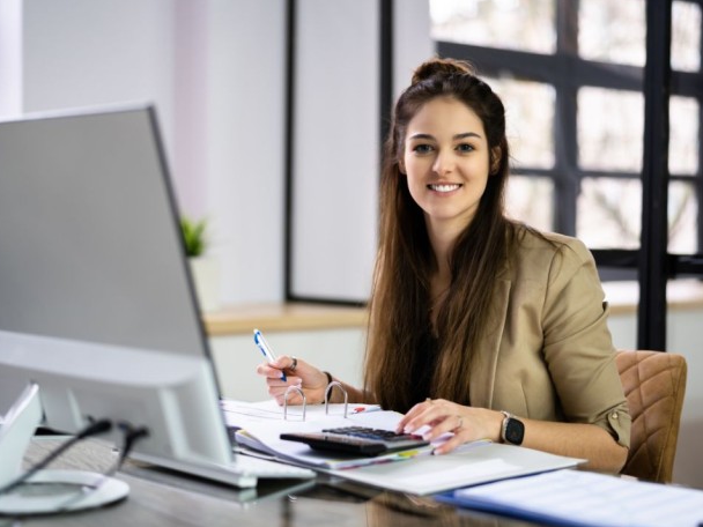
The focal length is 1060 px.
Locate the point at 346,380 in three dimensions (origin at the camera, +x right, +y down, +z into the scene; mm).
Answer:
(-17, 391, 3539)

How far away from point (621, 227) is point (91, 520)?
2.04m

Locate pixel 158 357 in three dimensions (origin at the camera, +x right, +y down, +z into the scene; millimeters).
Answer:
(-177, 87, 975)

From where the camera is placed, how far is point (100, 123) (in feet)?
3.10

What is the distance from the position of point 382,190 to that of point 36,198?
1.03m

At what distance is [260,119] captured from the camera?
12.7 feet

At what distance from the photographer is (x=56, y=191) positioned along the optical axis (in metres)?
1.03

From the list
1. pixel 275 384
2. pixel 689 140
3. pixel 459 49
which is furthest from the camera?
pixel 459 49

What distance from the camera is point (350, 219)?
370 centimetres

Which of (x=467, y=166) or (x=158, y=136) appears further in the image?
(x=467, y=166)

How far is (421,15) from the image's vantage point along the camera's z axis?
11.4ft

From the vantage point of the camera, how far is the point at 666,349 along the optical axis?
8.91ft

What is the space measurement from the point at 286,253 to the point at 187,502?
9.26ft

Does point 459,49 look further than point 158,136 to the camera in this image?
Yes

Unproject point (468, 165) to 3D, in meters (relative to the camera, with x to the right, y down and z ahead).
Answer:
(0.20, -0.17, 1.83)

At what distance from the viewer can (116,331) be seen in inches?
39.7

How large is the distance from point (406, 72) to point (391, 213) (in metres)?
1.66

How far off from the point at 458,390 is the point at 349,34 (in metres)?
2.22

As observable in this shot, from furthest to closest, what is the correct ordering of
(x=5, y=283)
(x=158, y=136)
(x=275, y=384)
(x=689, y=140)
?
1. (x=689, y=140)
2. (x=275, y=384)
3. (x=5, y=283)
4. (x=158, y=136)

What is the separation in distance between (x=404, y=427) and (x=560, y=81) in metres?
1.88

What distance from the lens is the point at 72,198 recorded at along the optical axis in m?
1.01

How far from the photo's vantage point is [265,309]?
12.1ft

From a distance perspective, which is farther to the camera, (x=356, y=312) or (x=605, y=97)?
(x=356, y=312)
